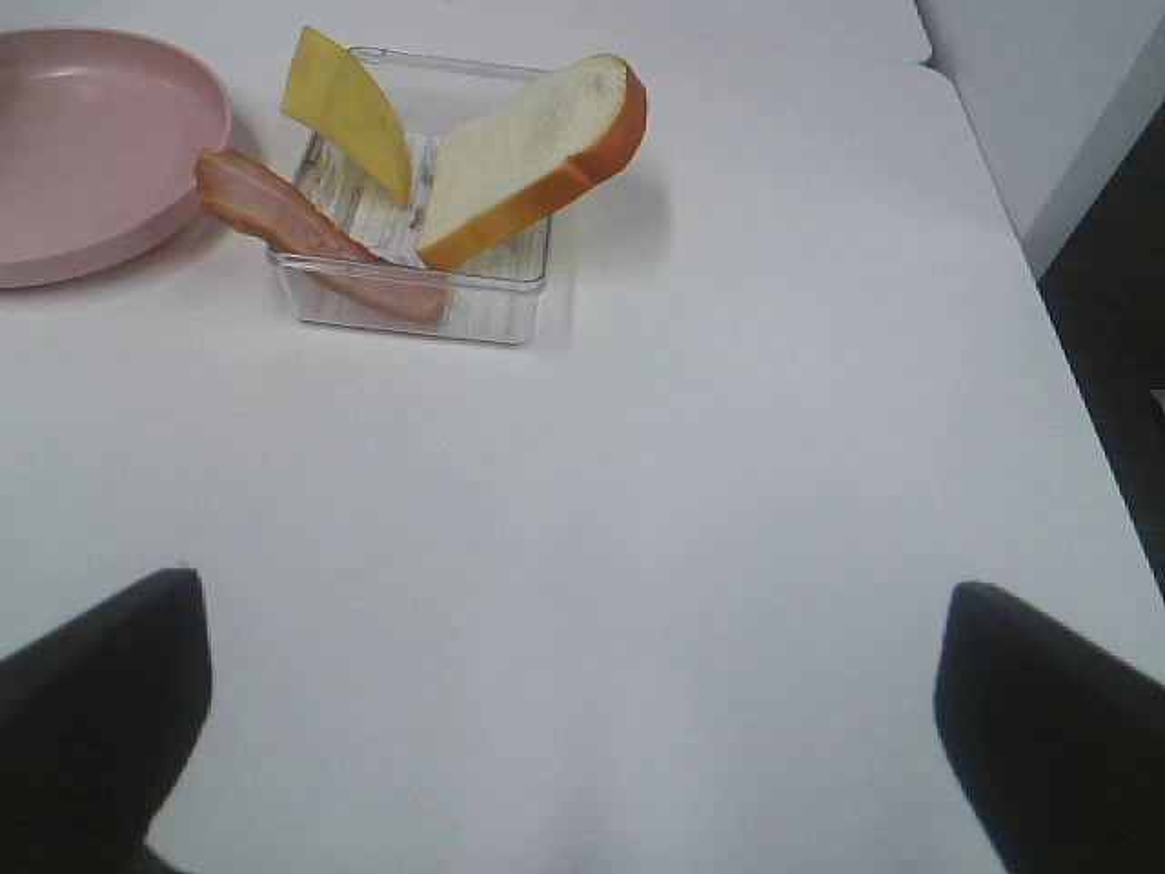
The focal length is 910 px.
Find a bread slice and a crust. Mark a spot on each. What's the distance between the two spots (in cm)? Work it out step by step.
Bread slice: pixel (568, 132), depth ≈ 44.4 cm
Crust: pixel (612, 150), depth ≈ 42.6 cm
Difference in the image plane ≈ 2.5 cm
Depth difference = 44.4 - 42.6 = 1.8 cm
Straight-line distance = √(difference in the image plane² + depth difference²) = √(2.5² + 1.8²) = 3.1 cm
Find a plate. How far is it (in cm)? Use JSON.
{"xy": [111, 113], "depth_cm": 53.5}
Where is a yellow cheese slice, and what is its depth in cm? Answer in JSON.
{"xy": [334, 95], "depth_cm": 49.1}
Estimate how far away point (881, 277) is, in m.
0.514
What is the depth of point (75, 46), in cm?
54.2
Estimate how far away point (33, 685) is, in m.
0.085
